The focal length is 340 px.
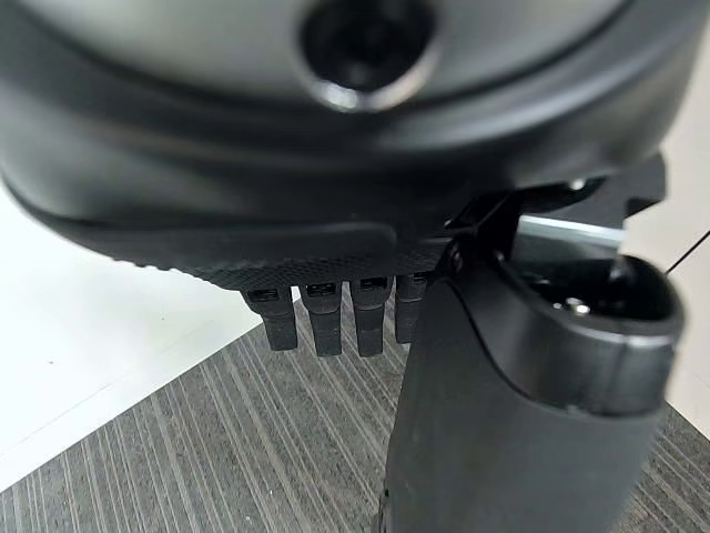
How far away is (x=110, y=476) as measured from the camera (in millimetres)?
636

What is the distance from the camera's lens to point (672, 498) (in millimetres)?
465

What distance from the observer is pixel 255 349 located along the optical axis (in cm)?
66.2

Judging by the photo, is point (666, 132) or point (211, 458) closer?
point (666, 132)

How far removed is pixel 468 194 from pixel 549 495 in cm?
5.1

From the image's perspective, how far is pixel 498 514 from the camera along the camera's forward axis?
6.0 cm

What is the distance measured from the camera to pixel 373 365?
1.972 feet

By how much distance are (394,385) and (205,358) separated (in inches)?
15.25

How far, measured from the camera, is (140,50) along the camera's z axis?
0.04 meters

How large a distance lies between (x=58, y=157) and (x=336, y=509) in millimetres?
628

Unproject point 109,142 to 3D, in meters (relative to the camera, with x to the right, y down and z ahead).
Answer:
(-0.037, -0.019, 0.047)

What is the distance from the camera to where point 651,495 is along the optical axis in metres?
0.47

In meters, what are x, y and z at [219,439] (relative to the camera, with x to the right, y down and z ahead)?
(-0.282, 0.294, 0.620)

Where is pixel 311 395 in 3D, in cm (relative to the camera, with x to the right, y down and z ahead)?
(-11.0, 21.1, 61.0)

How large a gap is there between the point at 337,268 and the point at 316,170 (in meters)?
0.04

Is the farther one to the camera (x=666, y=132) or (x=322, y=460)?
(x=322, y=460)

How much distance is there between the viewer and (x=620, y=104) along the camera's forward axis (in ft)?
0.16

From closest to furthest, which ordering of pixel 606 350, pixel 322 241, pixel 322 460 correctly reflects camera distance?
pixel 606 350
pixel 322 241
pixel 322 460

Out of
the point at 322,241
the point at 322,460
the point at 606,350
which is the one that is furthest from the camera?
the point at 322,460

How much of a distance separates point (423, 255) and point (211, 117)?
0.183ft

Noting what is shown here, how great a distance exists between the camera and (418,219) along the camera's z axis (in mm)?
63

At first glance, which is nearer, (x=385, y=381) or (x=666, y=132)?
(x=666, y=132)

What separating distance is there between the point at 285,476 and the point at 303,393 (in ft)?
0.45
